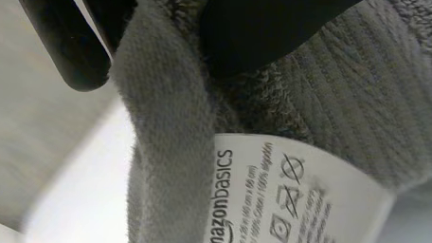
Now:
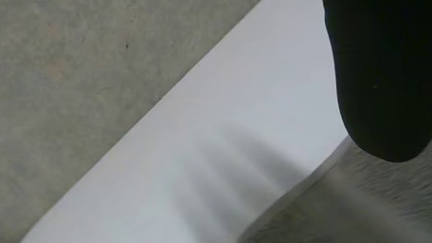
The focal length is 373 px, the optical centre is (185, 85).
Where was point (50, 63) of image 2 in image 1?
[34, 57]
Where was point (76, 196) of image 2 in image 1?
[71, 172]
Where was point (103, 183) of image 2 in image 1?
[96, 158]
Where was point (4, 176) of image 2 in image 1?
[2, 163]
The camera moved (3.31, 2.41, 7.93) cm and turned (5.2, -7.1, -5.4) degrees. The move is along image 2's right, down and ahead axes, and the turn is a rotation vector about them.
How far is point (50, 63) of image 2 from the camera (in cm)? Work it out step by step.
In image 1: (34, 57)
Lens distortion: small
Corrected for the turn = (34, 57) rotated by (-5.2, 7.1, 5.4) degrees = (87, 80)
Disparity in x = 87 - 50 = 37 px
Pixels from centre = 87 - 185 = -98 px
Depth = (focal length * move right - pixels from centre * move ahead) / disparity = (373 * 3.31 - (-98) * 7.93) / 37 = (1234.63 - (-777.14)) / 37 = 2011.77 / 37 = 54.4 cm
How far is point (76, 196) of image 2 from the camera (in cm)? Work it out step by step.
In image 1: (71, 172)
Lens distortion: small
Corrected for the turn = (71, 172) rotated by (-5.2, 7.1, 5.4) degrees = (109, 196)
Disparity in x = 109 - 76 = 33 px
Pixels from centre = 109 - 185 = -76 px
Depth = (focal length * move right - pixels from centre * move ahead) / disparity = (373 * 3.31 - (-76) * 7.93) / 33 = (1234.63 - (-602.68)) / 33 = 1837.31 / 33 = 55.7 cm
